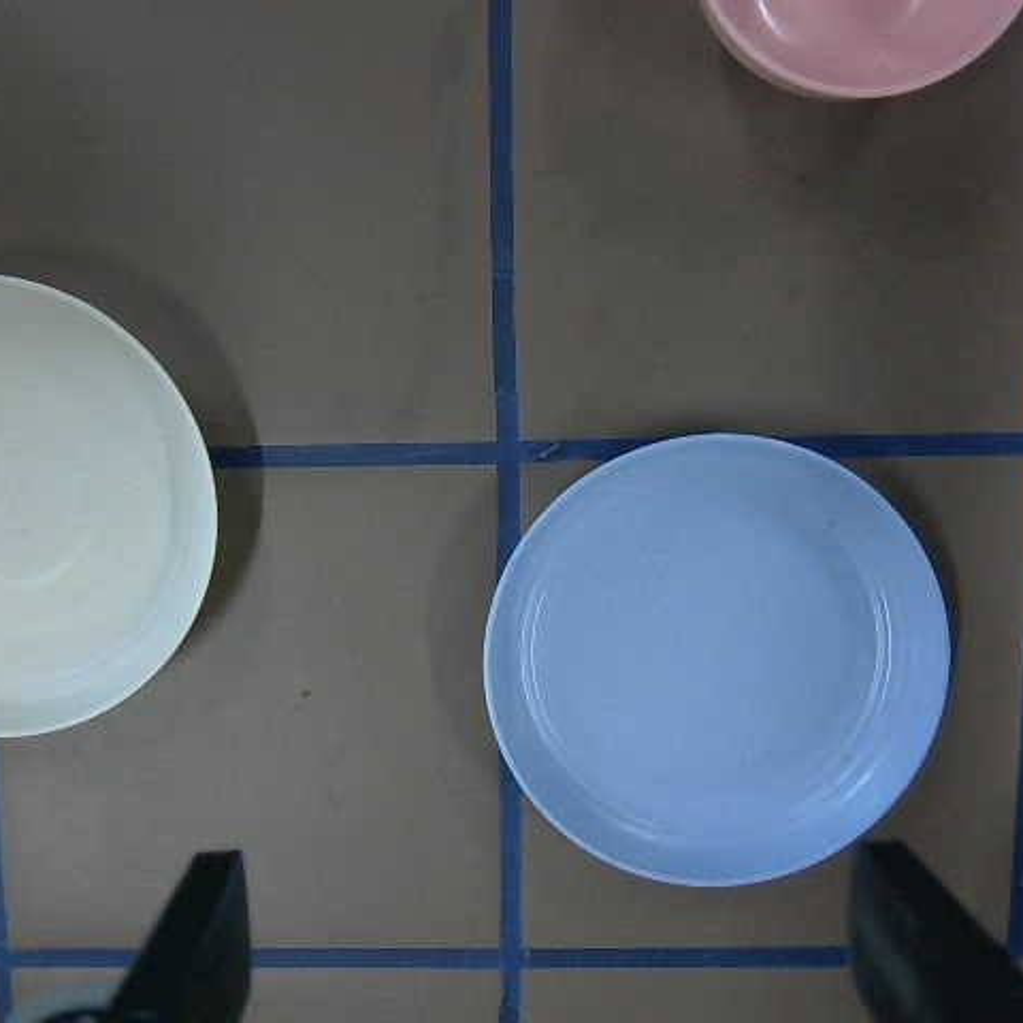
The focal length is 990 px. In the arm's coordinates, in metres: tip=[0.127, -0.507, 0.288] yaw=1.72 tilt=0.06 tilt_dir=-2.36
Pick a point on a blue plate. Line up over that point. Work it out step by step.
Blue plate: pixel (717, 638)
Where the gripper would land: (520, 612)
Offset right in the image ≈ 0.090 m
Offset up in the image ≈ -0.016 m
Image right, in the arm's axes = (cos(yaw), sin(yaw)) = (cos(1.72), sin(1.72)) = (-0.149, 0.989)
Image up, in the arm's axes = (-sin(yaw), cos(yaw)) = (-0.989, -0.149)
Move = offset right × image right + offset up × image up = 0.090 × (-0.149, 0.989) + (-0.016) × (-0.989, -0.149) = (0.002, 0.091) m
Goal = tip + move = (0.127, -0.507) + (0.002, 0.091) = (0.129, -0.416) m
Length of the move = √(0.002² + 0.091²) = 0.091 m
Lined up before the move (within 0.02 m)? 0.091 ≥ 0.02, so no
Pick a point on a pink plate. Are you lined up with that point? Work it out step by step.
Pink plate: pixel (817, 47)
Where the gripper would land: (520, 612)
Offset right in the image ≈ 0.130 m
Offset up in the image ≈ 0.238 m
Image right, in the arm's axes = (cos(yaw), sin(yaw)) = (cos(1.72), sin(1.72)) = (-0.149, 0.989)
Image up, in the arm's axes = (-sin(yaw), cos(yaw)) = (-0.989, -0.149)
Move = offset right × image right + offset up × image up = 0.130 × (-0.149, 0.989) + 0.238 × (-0.989, -0.149) = (-0.255, 0.093) m
Goal = tip + move = (0.127, -0.507) + (-0.255, 0.093) = (-0.128, -0.414) m
Length of the move = √((-0.255)² + 0.093²) = 0.271 m
Lined up (within 0.02 m)? 0.271 ≥ 0.02, so no
